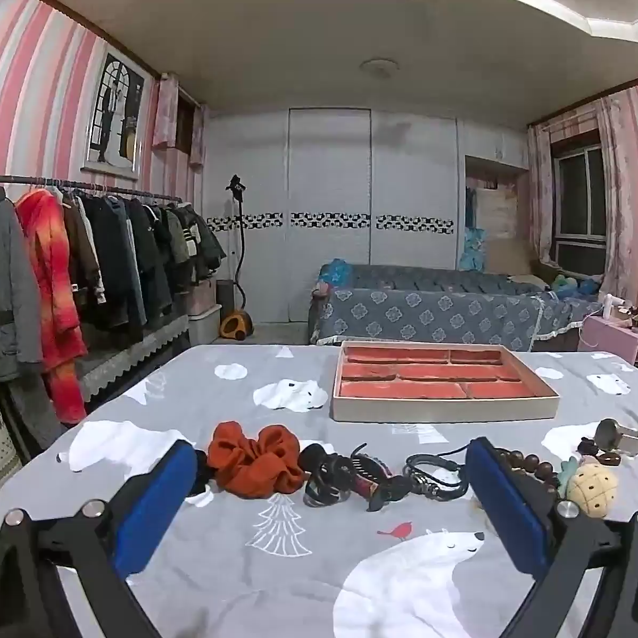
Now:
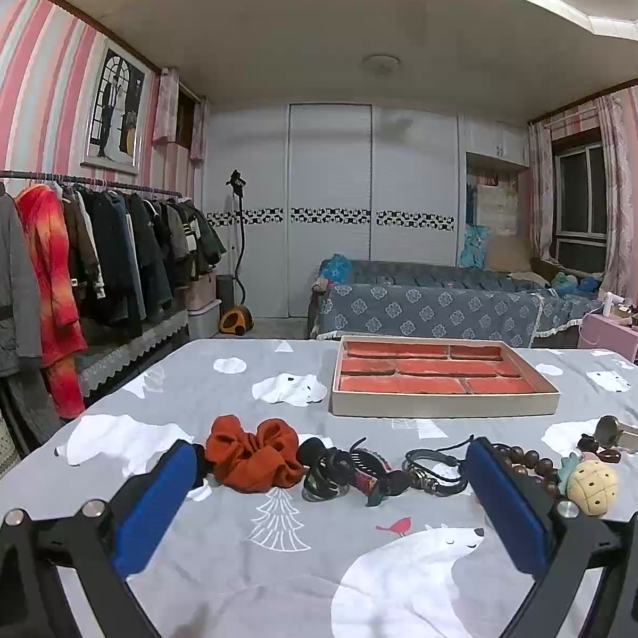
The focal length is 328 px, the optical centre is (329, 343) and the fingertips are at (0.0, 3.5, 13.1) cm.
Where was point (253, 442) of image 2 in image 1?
[254, 449]
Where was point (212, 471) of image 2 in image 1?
[214, 477]
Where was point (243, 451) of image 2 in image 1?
[245, 457]
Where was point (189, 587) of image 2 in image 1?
[190, 592]
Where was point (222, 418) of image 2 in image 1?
[224, 424]
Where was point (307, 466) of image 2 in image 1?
[308, 472]
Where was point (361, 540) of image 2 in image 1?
[362, 545]
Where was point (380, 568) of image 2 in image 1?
[381, 572]
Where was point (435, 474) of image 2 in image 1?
[435, 479]
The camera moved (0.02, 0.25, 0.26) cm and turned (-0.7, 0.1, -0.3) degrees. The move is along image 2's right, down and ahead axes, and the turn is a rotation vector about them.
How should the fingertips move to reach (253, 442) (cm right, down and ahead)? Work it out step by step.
Same point in image 1: (254, 449)
Lens distortion: small
Without the rotation = (254, 449) rotated by (0.7, -0.1, 0.3) degrees = (253, 444)
Disparity in y = 444 − 442 = 2 px, too small to triangulate
Depth by eye ≈ 30.4 cm
Right of the camera ≈ -7.4 cm
Down from the camera ≈ 9.7 cm
From the fingertips = (right, down, depth) − fingertips = (-7.4, 9.7, 30.4) − (0.0, 3.5, 13.1) = (-7.4, 6.2, 17.3) cm
Between the fingers? no
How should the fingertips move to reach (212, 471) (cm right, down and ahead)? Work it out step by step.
Same point in image 1: (214, 477)
Lens distortion: too large to triangulate
Depth by eye ≈ 28.8 cm
Right of the camera ≈ -11.3 cm
Down from the camera ≈ 12.4 cm
From the fingertips = (right, down, depth) − fingertips = (-11.3, 12.4, 28.8) − (0.0, 3.5, 13.1) = (-11.3, 8.9, 15.7) cm
Between the fingers? no
